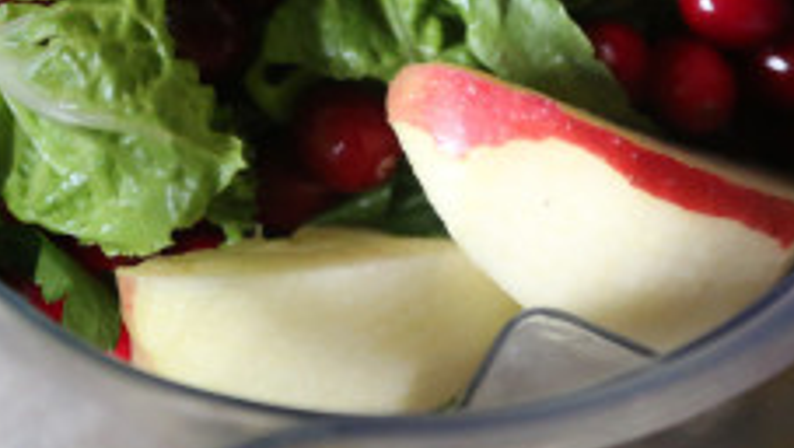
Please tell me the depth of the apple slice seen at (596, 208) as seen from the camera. 0.309 meters
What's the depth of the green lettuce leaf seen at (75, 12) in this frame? 0.320 meters
